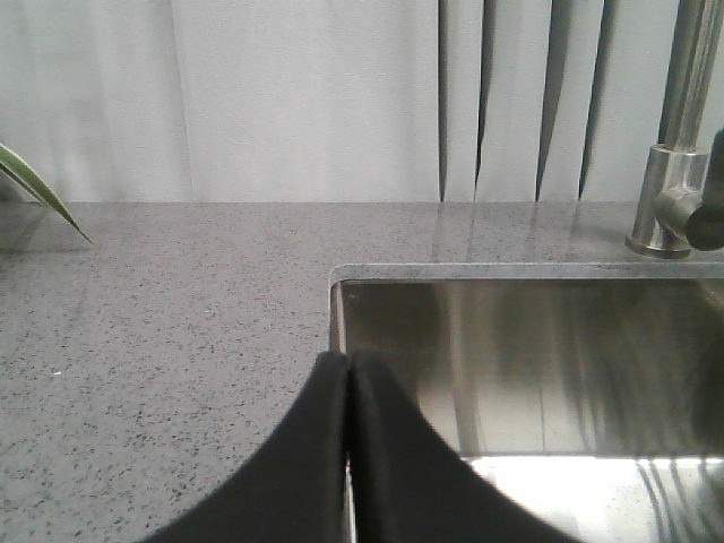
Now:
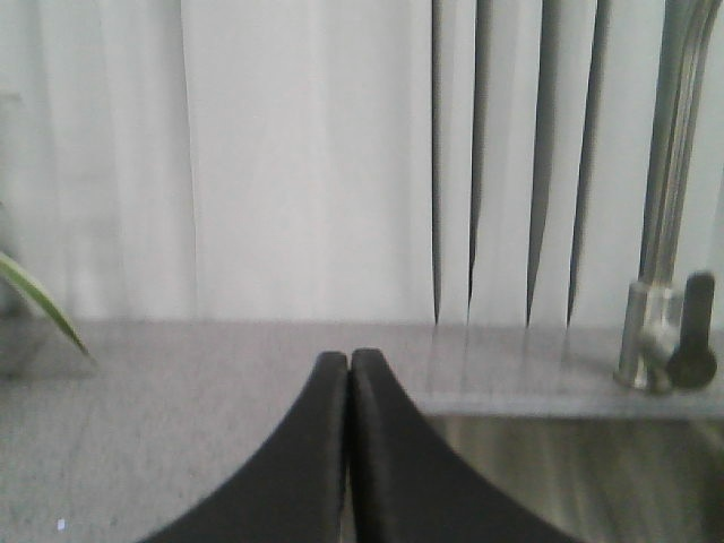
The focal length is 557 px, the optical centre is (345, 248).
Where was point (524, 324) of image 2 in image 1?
[533, 198]
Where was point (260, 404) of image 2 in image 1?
[261, 272]
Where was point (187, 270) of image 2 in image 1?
[179, 149]
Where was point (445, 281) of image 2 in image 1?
[451, 155]
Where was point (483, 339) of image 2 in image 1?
[490, 214]
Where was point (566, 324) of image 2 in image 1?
[577, 197]
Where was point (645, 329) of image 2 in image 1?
[663, 194]
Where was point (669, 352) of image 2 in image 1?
[688, 212]
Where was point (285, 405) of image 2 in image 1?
[286, 272]
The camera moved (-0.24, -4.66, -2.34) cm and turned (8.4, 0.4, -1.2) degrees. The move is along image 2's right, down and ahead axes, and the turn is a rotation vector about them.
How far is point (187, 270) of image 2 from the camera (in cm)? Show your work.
Same point in image 1: (179, 149)
Lens distortion: small
With the camera's turn undone = (179, 149) rotated by (-8.4, -0.4, 1.2) degrees = (179, 228)
Shift in y = 228 - 270 = -42 px
Pixels from centre = 228 - 248 = -20 px
Depth = (focal length × move down - pixels from centre × move ahead) / shift = (557 × (-4.66) - (-20) × (-2.34)) / (-42) = (-2595.62 - 46.8) / (-42) = -2642.42 / (-42) = 62.9 cm
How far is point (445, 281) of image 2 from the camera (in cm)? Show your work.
Same point in image 1: (451, 155)
Lens distortion: small
With the camera's turn undone = (451, 155) rotated by (-8.4, -0.4, 1.2) degrees = (447, 240)
Shift in y = 240 - 281 = -41 px
Pixels from centre = 240 - 248 = -8 px
Depth = (focal length × move down - pixels from centre × move ahead) / shift = (557 × (-4.66) - (-8) × (-2.34)) / (-41) = (-2595.62 - 18.72) / (-41) = -2614.34 / (-41) = 63.8 cm
